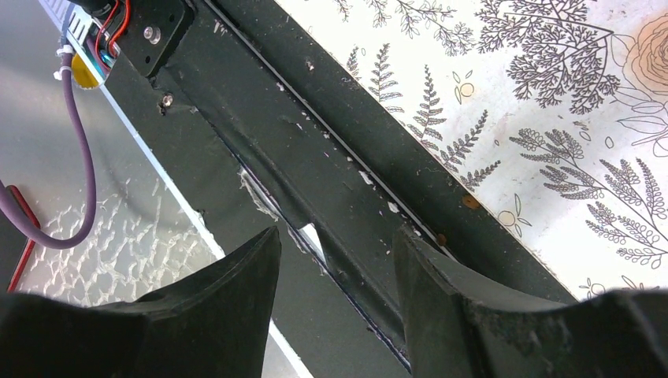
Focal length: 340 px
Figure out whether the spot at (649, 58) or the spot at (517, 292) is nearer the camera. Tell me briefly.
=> The spot at (517, 292) is closer.
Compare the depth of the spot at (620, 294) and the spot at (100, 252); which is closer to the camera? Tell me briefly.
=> The spot at (620, 294) is nearer.
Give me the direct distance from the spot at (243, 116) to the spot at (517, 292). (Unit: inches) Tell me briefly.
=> It comes to 8.6 inches.
